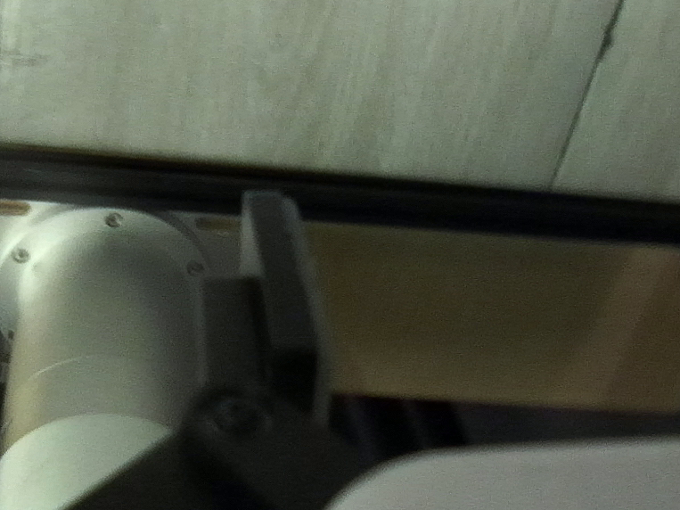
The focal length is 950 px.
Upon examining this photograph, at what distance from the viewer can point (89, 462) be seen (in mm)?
361

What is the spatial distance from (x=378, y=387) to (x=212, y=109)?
0.23 metres

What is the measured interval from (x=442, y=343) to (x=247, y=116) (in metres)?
0.20

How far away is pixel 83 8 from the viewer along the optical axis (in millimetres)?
455

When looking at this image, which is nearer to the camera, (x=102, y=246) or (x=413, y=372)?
(x=102, y=246)

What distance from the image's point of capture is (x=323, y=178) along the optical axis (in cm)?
53.5

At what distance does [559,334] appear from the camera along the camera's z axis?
2.078 ft

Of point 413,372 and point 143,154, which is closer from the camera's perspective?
point 143,154

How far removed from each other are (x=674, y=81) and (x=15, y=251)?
0.37 m

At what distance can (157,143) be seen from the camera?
1.647 ft

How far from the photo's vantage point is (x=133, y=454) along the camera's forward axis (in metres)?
0.36

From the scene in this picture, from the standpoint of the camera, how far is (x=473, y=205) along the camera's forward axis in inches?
21.76

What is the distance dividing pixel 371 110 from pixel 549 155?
0.11 meters

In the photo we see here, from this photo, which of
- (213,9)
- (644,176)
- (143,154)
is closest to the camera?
(213,9)

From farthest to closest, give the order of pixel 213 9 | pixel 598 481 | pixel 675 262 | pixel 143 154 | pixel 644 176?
pixel 675 262 > pixel 644 176 > pixel 143 154 > pixel 213 9 > pixel 598 481

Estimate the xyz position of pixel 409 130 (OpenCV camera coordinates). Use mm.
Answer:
(36, -67, 530)

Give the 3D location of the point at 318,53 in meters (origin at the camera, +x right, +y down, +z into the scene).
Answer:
(-0.012, -0.104, 0.495)

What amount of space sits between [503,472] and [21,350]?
0.41m

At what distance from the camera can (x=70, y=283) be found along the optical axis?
460mm

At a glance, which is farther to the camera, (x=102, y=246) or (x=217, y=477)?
(x=102, y=246)

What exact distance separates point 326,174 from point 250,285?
40.2 centimetres

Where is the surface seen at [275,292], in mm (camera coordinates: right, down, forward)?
(-8, 5, 123)

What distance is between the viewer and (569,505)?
8.2 centimetres
